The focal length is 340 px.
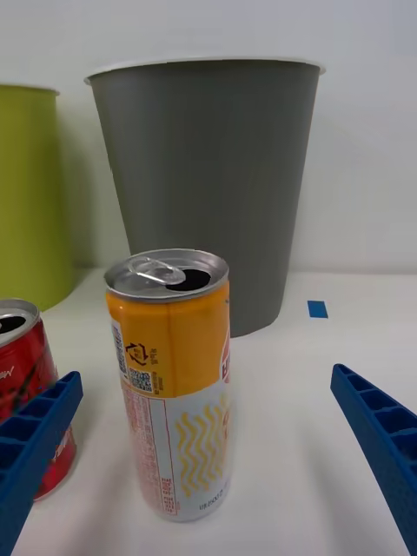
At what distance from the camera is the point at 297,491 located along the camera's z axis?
0.624ft

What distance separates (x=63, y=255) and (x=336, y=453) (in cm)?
35.3

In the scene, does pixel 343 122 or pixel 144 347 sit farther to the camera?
pixel 343 122

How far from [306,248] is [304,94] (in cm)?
23.9

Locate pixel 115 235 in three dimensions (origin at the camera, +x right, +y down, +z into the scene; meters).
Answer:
(-0.130, -0.061, 0.486)

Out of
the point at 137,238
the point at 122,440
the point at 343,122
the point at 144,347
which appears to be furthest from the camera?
the point at 343,122

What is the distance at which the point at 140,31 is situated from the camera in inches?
14.96

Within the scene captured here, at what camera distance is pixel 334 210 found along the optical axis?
442 millimetres

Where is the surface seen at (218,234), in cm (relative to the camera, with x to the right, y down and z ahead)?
(0.9, -3.7, 28.1)

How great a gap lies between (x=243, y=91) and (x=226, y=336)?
17.5 cm

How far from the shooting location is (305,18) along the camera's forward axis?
14.17 inches

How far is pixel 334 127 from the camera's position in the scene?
15.80 inches

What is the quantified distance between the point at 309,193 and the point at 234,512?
36.7 centimetres

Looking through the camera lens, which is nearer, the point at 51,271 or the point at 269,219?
the point at 269,219

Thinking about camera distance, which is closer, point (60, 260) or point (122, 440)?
point (122, 440)

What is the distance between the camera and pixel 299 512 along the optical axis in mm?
180

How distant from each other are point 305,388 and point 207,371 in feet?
0.507

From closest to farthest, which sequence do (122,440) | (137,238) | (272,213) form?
(122,440) < (272,213) < (137,238)

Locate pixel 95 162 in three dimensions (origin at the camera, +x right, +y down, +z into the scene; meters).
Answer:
(-0.147, -0.153, 0.447)

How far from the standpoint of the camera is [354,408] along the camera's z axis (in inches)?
4.82

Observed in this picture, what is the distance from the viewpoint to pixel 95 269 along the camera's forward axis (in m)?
0.505

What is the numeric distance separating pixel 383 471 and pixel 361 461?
127 millimetres

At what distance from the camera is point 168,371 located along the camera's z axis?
13.3 cm
